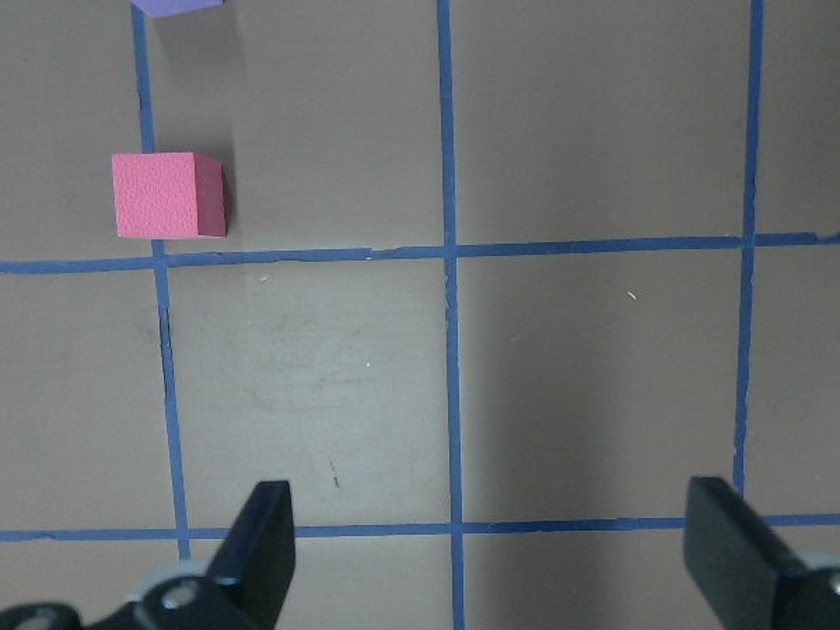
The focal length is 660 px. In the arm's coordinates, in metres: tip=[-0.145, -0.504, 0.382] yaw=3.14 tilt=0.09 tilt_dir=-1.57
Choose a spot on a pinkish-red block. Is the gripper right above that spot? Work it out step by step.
Pinkish-red block: pixel (170, 196)
Where the gripper would land: (466, 322)
Error right in the picture ≈ -0.212 m
Error up in the picture ≈ 0.101 m
Picture right, in the arm's axes = (cos(yaw), sin(yaw)) = (cos(3.14), sin(3.14)) = (-1.000, 0.002)
Picture up, in the arm's axes = (-sin(yaw), cos(yaw)) = (-0.002, -1.000)
Move = error right × picture right + error up × picture up = -0.212 × (-1.000, 0.002) + 0.101 × (-0.002, -1.000) = (0.212, -0.101) m
Target = tip + move = (-0.145, -0.504) + (0.212, -0.101) = (0.067, -0.605) m
Distance to move = √(0.212² + (-0.101)²) = 0.235 m
Lined up (within 0.02 m)? 0.235 ≥ 0.02, so no
